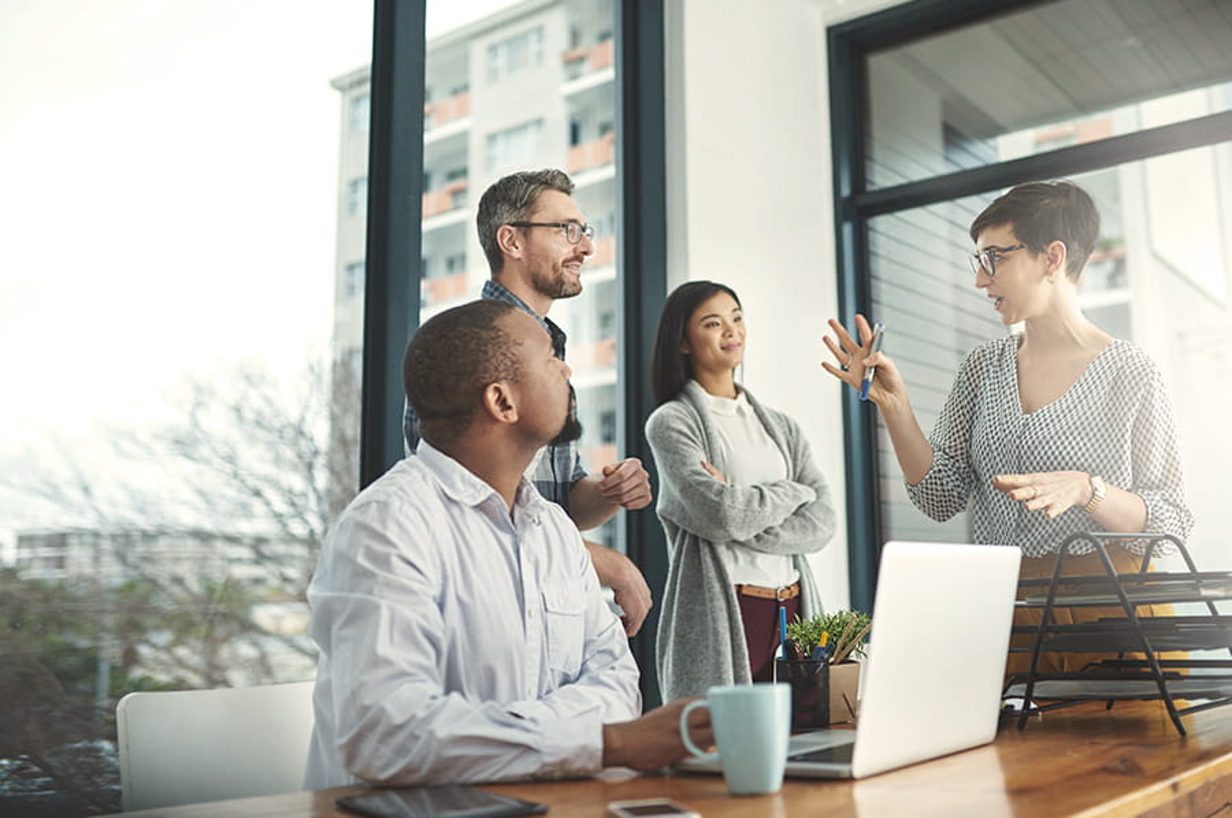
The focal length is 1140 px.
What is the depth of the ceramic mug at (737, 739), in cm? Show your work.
Endpoints: (741, 684), (740, 795)
Physical span ≈ 9.4 cm
Span in the image = sqrt((741 - 740)^2 + (795 - 684)^2) = 111 px
Distance from the camera = focal length * physical span / span in the image = 1140 * 9.4 / 111 = 96.5 cm
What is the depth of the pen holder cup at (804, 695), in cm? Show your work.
Endpoints: (802, 658), (802, 732)
Physical span ≈ 9.0 cm
Span in the image = 732 - 658 = 74 px
Distance from the camera = focal length * physical span / span in the image = 1140 * 9.0 / 74 = 138.6 cm
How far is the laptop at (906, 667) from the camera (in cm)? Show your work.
Endpoints: (895, 541), (895, 770)
Physical span ≈ 22.2 cm
Span in the image = 770 - 541 = 229 px
Distance from the camera = focal length * physical span / span in the image = 1140 * 22.2 / 229 = 110.5 cm
